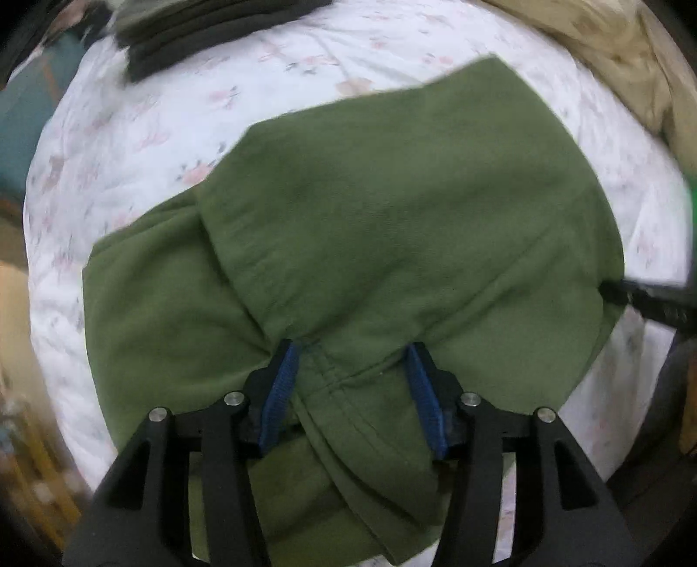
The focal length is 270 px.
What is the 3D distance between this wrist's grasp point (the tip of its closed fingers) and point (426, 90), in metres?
0.17

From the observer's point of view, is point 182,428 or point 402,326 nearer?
point 182,428

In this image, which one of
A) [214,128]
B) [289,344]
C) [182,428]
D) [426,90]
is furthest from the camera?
[214,128]

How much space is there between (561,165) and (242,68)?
0.31m

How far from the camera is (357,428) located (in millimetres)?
101

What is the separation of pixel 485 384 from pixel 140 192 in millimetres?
277

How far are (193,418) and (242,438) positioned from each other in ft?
0.06

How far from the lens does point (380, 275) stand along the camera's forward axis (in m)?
0.11

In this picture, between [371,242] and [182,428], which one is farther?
[371,242]

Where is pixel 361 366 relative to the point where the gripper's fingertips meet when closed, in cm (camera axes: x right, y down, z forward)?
(0.5, 0.2, -2.1)

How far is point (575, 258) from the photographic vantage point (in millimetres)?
123

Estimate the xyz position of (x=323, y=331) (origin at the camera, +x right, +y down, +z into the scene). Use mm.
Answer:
(-11, 22, 117)

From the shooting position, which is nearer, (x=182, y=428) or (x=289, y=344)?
(x=182, y=428)

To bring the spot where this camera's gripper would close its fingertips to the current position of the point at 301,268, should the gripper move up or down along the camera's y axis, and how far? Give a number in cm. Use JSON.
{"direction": "up", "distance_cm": 4.0}

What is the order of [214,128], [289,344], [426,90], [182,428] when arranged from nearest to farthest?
[182,428]
[289,344]
[426,90]
[214,128]

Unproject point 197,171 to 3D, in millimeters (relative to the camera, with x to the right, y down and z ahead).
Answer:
(-119, -85, 173)

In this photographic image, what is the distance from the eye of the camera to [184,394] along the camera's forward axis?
0.346 feet

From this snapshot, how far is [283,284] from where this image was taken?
116mm

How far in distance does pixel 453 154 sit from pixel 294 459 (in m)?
0.17

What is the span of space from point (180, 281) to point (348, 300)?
0.288ft

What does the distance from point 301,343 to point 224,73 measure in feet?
0.96

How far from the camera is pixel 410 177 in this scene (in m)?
0.12

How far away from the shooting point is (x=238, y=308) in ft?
0.40

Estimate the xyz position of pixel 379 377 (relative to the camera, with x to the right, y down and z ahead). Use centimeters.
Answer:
(1.3, 4.1, 10.9)

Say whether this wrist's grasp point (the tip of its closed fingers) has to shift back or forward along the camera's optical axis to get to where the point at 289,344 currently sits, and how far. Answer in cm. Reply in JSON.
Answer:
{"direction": "back", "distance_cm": 2.6}

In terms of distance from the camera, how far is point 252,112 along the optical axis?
0.620 ft

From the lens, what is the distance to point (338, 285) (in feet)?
0.37
